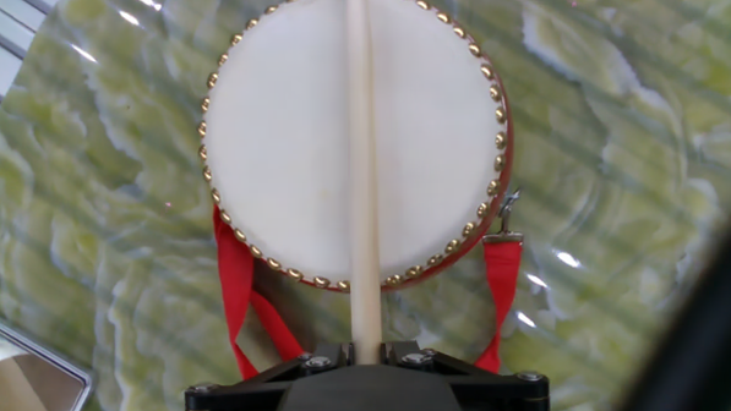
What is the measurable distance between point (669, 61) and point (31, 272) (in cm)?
48.9

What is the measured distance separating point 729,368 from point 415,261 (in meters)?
0.251

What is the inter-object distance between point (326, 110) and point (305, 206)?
5.1cm

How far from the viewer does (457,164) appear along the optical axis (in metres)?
0.284

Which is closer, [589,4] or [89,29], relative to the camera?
[589,4]

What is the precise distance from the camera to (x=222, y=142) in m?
0.299

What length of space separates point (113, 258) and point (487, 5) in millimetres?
331

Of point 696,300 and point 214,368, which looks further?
point 214,368

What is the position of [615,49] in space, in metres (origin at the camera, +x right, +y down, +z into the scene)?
(0.171, -0.107, 0.379)

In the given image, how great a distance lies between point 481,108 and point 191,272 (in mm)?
250

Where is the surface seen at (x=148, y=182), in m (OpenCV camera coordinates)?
(-0.162, -0.017, 0.416)

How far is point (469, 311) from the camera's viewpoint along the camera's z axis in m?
0.393

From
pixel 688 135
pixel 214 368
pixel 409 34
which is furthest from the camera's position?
pixel 214 368

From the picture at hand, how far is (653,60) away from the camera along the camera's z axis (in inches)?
14.83

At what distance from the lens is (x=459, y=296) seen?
0.393 meters

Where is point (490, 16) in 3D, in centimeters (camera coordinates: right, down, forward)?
(8.7, -13.2, 38.8)

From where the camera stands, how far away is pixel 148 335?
41.8 cm

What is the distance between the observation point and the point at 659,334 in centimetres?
37.8

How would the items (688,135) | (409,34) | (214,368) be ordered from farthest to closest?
(214,368) → (688,135) → (409,34)

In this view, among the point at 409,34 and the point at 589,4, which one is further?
the point at 589,4

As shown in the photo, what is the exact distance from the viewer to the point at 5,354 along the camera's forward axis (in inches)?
16.58

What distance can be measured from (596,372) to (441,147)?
0.214 meters

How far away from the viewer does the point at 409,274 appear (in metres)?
0.290
